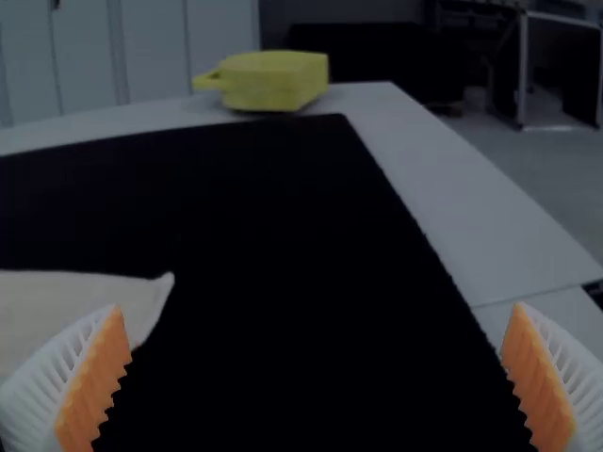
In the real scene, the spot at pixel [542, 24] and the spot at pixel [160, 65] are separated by 8.3 ft, point to point.
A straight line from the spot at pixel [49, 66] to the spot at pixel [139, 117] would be 8.9 ft long.
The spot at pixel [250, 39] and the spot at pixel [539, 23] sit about 6.2 ft from each other.
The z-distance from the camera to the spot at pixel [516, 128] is 10.2 ft.
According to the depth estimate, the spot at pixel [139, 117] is 3.1 ft from the camera.
